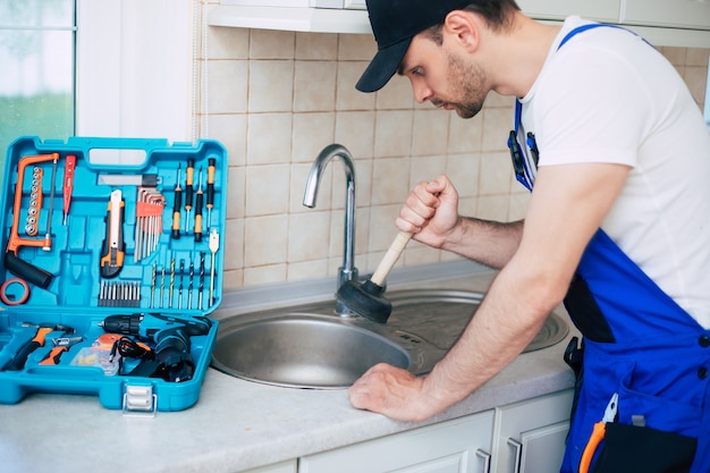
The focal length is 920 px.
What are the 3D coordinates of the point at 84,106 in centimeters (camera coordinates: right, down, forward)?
(-58, -28, 198)

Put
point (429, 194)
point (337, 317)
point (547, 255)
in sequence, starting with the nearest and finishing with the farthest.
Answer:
point (547, 255)
point (429, 194)
point (337, 317)

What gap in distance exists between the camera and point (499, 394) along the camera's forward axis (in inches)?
66.0

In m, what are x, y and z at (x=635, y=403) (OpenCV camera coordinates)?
(0.46, 0.27, 1.50)

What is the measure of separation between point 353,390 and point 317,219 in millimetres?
675

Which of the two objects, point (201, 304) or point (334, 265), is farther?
point (334, 265)

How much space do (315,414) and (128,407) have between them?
30 centimetres

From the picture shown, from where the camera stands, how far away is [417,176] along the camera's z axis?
229 cm

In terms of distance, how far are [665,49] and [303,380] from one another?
1.45m

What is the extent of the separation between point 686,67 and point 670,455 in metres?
1.58

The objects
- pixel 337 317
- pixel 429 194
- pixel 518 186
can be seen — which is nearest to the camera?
pixel 429 194

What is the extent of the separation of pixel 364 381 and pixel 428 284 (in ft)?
2.61

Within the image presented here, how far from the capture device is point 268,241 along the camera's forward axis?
2.10 metres

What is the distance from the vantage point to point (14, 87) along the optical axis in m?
1.91

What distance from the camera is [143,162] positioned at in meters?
1.84

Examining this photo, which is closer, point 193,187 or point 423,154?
point 193,187

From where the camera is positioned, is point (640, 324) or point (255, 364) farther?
point (255, 364)

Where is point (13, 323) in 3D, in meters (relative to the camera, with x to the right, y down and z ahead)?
(-0.65, 0.17, 1.74)

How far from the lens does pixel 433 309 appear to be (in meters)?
2.19

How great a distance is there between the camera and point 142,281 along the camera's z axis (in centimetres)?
181

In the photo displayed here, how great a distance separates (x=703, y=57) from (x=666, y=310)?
153 centimetres

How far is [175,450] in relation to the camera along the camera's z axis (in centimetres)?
136

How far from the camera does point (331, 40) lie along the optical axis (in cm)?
208
